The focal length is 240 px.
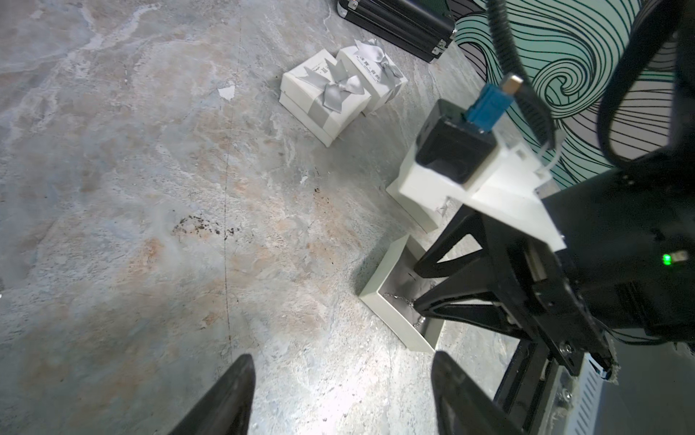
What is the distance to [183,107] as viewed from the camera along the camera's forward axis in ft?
0.73

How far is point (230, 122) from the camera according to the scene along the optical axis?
237 millimetres

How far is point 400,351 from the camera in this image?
0.746 ft

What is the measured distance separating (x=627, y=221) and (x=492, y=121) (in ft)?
0.29

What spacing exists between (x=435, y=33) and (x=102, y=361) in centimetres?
55.1

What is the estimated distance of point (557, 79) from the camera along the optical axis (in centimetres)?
51.4

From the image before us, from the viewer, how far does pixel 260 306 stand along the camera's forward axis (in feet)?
0.63

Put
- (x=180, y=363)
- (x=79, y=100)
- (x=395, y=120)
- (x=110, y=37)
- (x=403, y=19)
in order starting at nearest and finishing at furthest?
(x=180, y=363), (x=79, y=100), (x=110, y=37), (x=395, y=120), (x=403, y=19)

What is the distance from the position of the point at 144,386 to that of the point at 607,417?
1.695 ft

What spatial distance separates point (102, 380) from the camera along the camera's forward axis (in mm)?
141

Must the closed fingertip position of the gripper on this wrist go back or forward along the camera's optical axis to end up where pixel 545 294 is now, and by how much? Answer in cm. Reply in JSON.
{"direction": "forward", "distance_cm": 3.5}

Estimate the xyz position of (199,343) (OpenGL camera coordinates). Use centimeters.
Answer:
(-9.8, -7.7, -16.6)

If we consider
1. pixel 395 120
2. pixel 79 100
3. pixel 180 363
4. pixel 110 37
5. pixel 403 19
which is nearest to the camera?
pixel 180 363

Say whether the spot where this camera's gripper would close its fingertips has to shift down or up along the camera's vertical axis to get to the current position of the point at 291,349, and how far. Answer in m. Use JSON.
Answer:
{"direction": "down", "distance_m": 0.042}

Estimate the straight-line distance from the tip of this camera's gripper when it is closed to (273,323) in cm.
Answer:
11.2

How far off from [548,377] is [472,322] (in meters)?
0.21

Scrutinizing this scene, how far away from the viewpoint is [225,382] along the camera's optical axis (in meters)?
0.08

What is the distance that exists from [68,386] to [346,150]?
276 millimetres

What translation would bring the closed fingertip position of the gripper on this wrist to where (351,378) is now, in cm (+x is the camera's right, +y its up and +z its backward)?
(0.7, -7.0, -10.6)

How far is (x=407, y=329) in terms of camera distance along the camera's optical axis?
0.22 m

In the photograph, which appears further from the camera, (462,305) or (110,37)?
(110,37)

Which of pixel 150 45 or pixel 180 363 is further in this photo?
pixel 150 45

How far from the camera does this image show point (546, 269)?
0.435ft

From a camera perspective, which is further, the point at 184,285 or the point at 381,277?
the point at 381,277

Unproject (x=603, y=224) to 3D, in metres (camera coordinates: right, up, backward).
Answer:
(0.143, -0.001, -0.134)

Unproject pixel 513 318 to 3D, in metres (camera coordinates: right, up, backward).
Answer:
(0.103, -0.054, -0.146)

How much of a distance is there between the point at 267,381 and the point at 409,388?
0.13m
